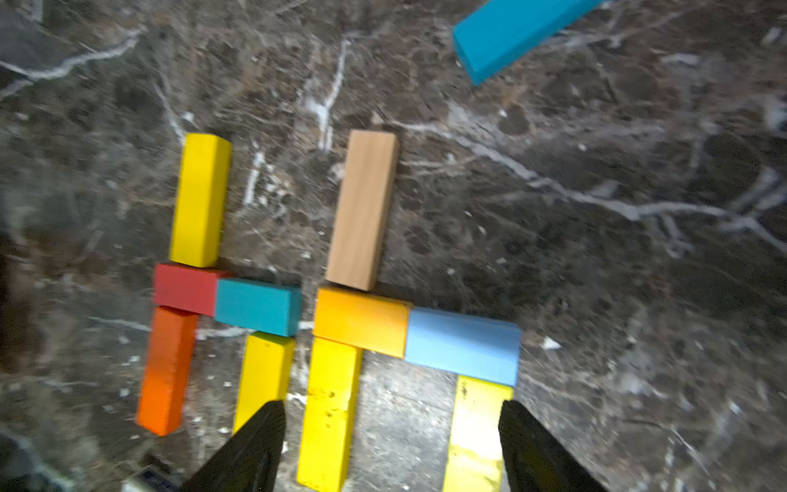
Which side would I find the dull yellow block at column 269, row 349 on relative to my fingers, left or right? Left
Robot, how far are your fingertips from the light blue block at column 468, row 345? 7 cm
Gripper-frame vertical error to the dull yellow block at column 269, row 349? Down: 5 cm
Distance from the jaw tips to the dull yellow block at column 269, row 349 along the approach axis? 8 cm
